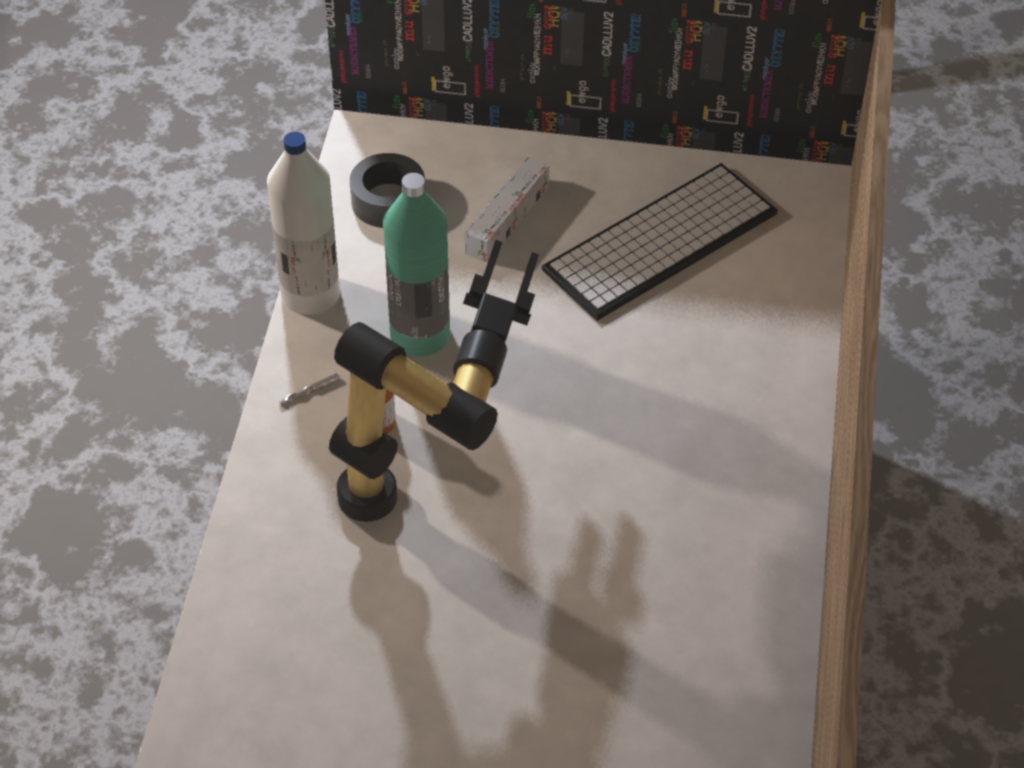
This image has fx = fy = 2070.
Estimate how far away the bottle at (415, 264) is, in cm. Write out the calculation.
True span: about 8.4 cm
Endpoints: (386, 266), (447, 262)
Apparent span = sqrt((447 - 386)^2 + (266 - 262)^2) = 61 px
Depth = focal length * true span / apparent span = 2070 * 8.4 / 61 = 285.0 cm
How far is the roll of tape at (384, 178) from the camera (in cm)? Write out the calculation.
True span: about 12.1 cm
Endpoints: (354, 212), (405, 156)
Apparent span = sqrt((405 - 354)^2 + (212 - 156)^2) = 76 px
Depth = focal length * true span / apparent span = 2070 * 12.1 / 76 = 329.6 cm
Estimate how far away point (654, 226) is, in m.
3.13
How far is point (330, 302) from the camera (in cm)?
303.4
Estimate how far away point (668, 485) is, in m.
2.84
